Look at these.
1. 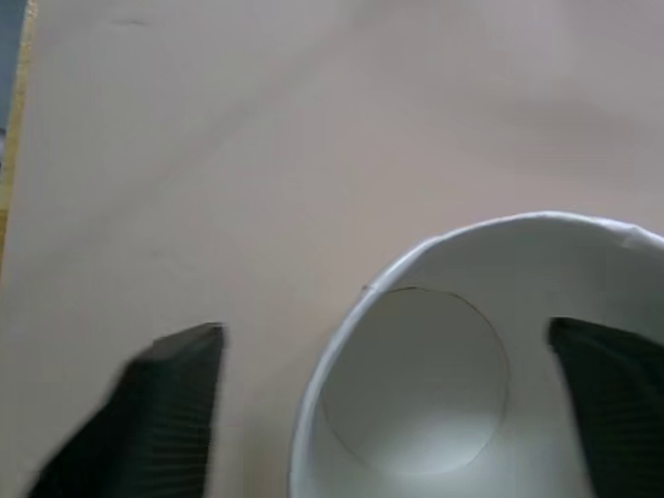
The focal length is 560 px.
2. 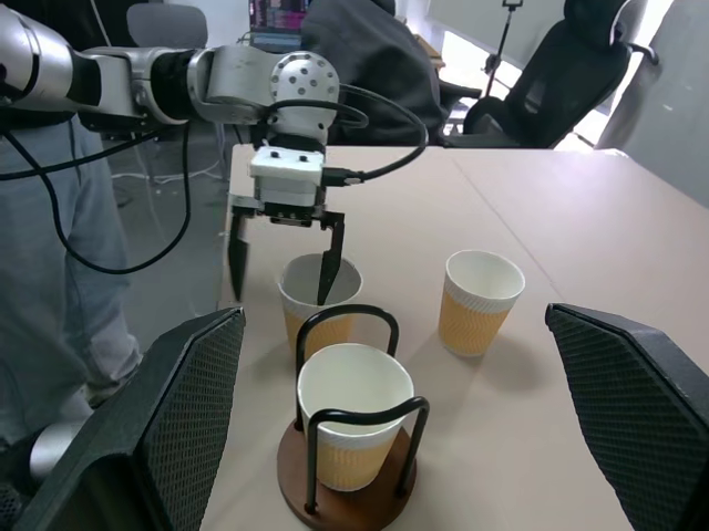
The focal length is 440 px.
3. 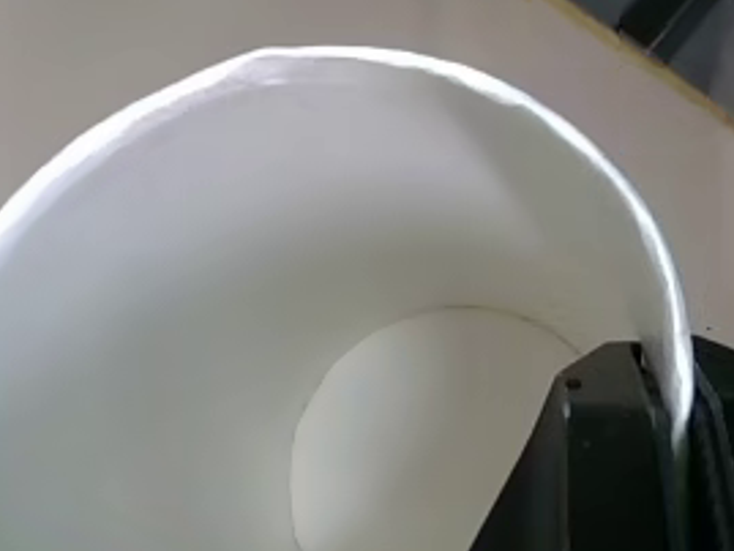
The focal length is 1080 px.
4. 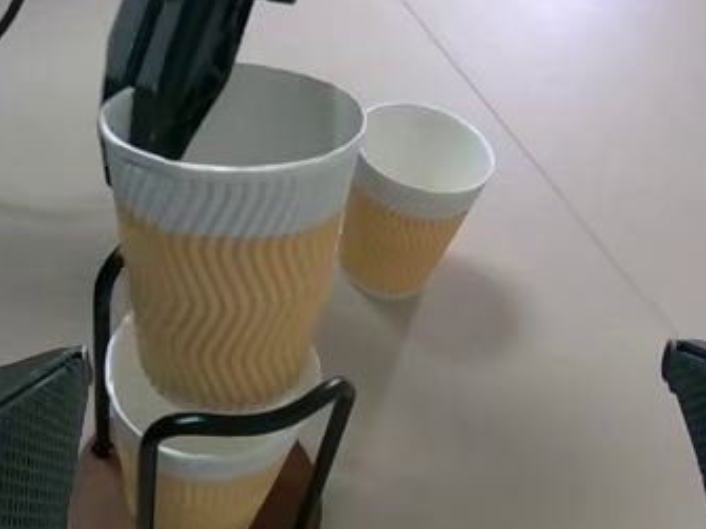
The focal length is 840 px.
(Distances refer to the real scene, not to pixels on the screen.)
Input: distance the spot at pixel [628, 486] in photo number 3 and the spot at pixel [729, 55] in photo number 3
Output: ~37.9 cm
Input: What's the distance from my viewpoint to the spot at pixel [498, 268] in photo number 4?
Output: Its depth is about 49.1 cm.
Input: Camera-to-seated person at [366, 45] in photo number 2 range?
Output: I'd say 116.3 cm.
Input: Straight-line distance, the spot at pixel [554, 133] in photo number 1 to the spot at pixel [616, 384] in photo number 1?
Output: About 10.7 cm apart.
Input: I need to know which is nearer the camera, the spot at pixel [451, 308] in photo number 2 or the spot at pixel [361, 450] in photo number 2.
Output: Closer: the spot at pixel [361, 450] in photo number 2
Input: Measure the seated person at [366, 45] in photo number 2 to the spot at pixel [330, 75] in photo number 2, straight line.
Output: Somewhere around 93.3 cm.
